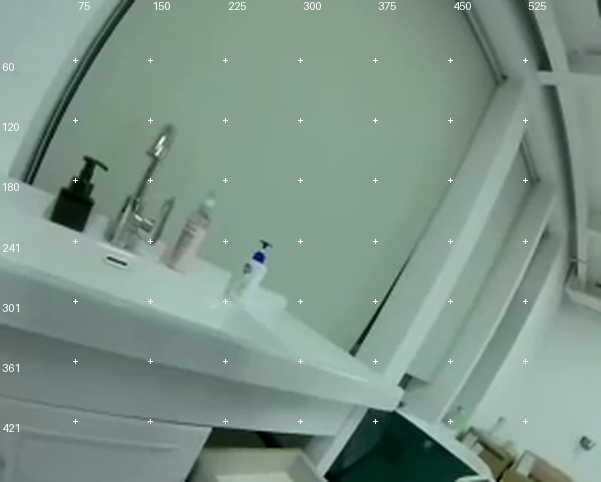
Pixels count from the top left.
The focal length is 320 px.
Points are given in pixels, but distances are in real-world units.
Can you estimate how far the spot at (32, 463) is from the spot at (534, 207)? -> 3.02 m
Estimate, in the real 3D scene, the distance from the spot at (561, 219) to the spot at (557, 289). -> 0.91 m
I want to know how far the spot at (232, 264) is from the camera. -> 1.09 m
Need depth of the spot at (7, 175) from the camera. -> 0.52 m
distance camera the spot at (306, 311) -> 1.35 m
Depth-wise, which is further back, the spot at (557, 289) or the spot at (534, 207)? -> the spot at (557, 289)
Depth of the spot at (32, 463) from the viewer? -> 0.23 m
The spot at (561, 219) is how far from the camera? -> 2.55 m
